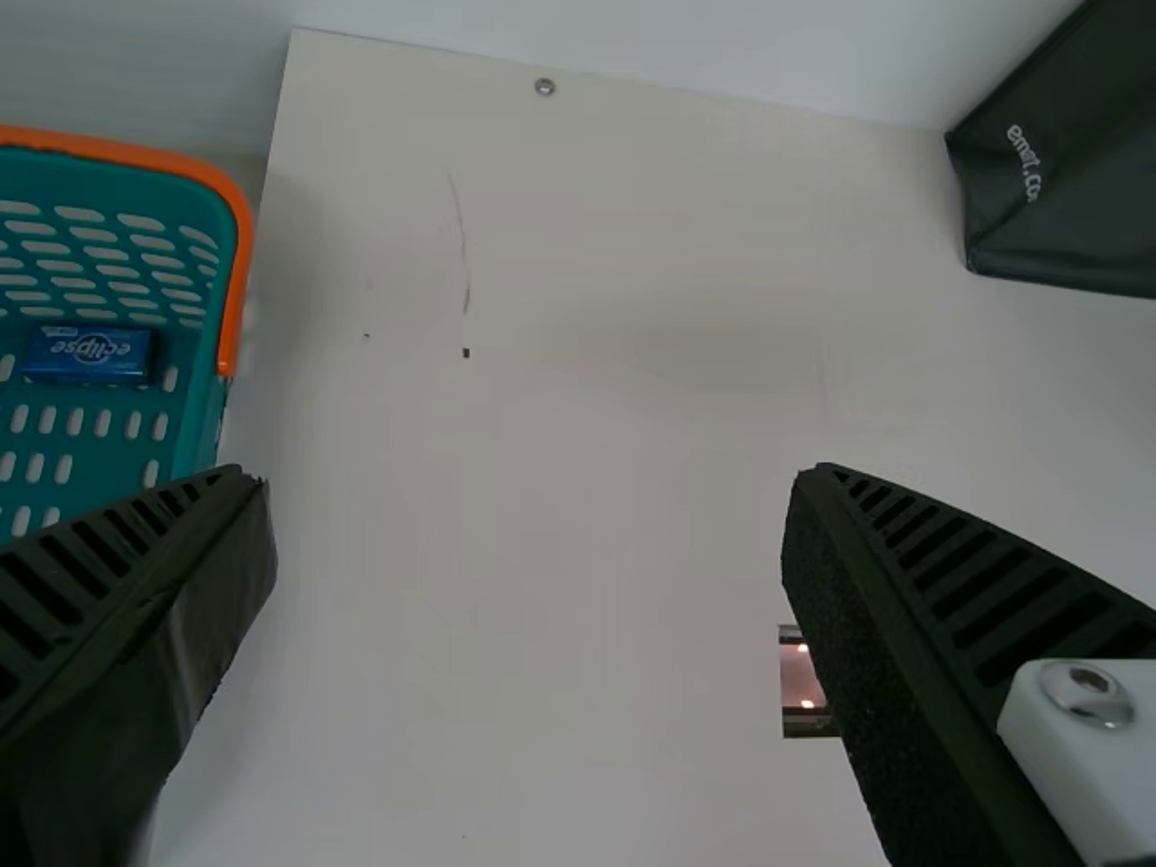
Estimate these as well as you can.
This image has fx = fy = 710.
**Question:** Can you estimate how far the basket located at x=203, y=199 is from the small blue packet located at x=85, y=356? Round it.
**Answer:** 8 in

**Question:** Is the basket located at x=203, y=199 or is the small blue packet located at x=85, y=356 the farther one from the camera?
**Answer:** The small blue packet

